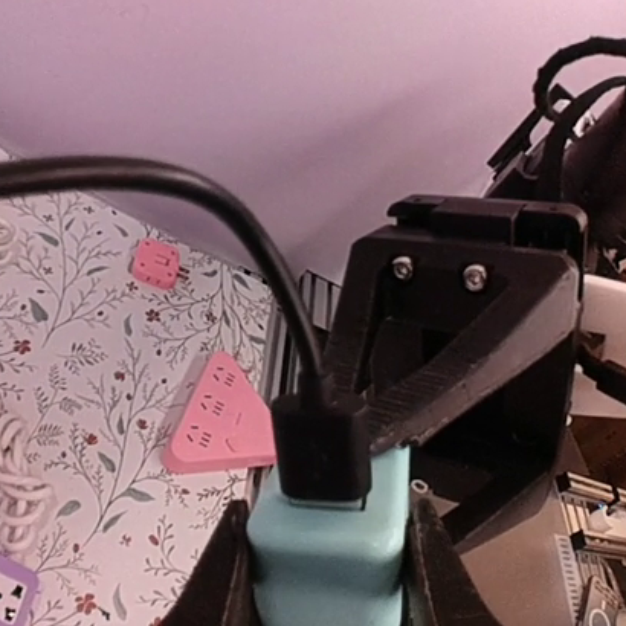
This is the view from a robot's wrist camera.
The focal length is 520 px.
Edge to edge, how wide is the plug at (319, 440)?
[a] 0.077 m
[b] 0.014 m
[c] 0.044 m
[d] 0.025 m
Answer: b
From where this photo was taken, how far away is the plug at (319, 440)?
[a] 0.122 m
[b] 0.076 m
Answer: b
